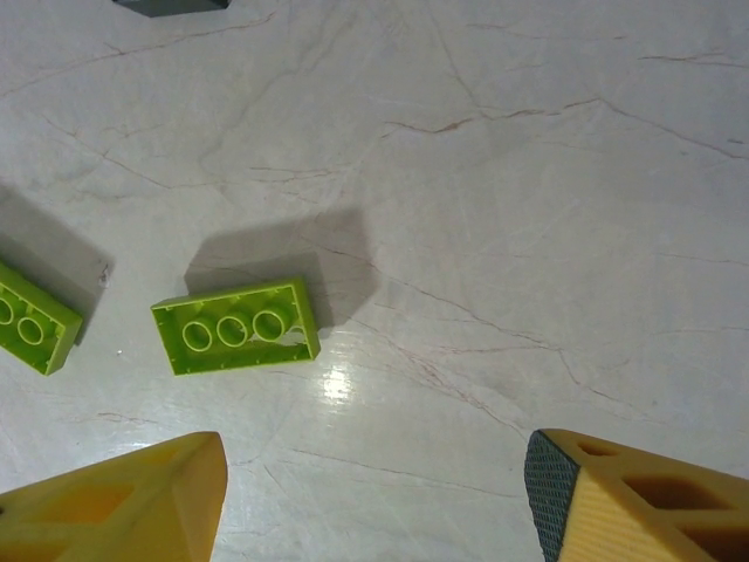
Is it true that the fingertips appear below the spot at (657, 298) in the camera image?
yes
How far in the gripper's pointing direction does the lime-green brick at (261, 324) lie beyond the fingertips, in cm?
8.6
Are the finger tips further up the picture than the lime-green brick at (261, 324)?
no
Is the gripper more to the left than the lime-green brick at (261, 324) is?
no
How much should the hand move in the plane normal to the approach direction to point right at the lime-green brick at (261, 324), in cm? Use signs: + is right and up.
-4.4, -2.1
